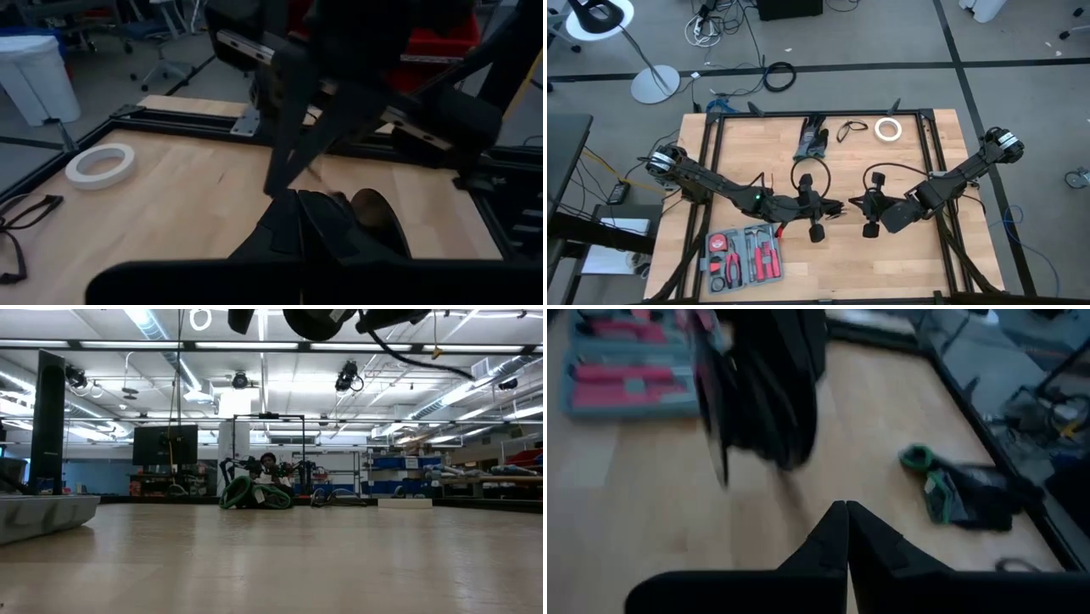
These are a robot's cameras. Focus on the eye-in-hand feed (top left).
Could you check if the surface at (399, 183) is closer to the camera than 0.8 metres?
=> Yes.
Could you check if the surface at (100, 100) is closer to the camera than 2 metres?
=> No.
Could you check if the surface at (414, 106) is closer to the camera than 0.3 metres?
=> Yes.
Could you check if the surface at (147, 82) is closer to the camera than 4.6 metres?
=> Yes.
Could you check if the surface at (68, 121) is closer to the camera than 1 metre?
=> No.
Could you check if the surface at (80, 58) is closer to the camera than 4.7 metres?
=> Yes.
